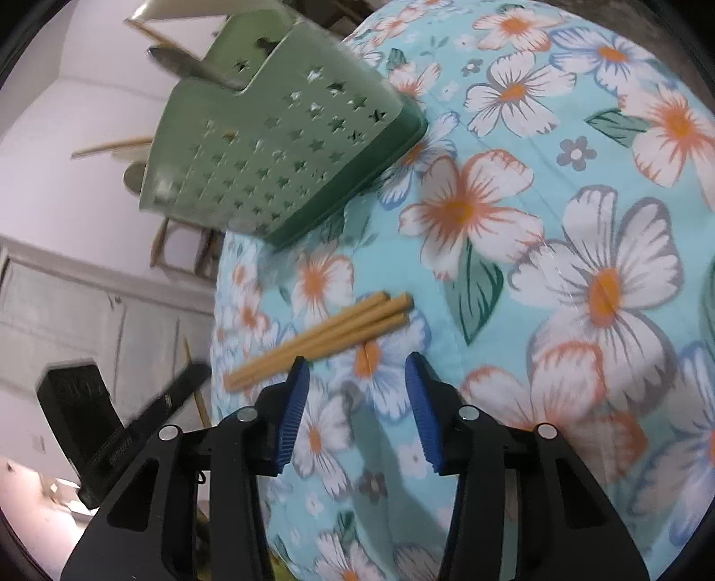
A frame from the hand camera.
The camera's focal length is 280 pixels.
the blue floral cloth near <581, 224> to pixel <335, 137> dist (millimeters): 136
pixel <410, 219> compared to the blue floral cloth near <581, 224>, nearer: blue floral cloth near <581, 224>
distance from camera to pixel <291, 227> (millimeters): 215
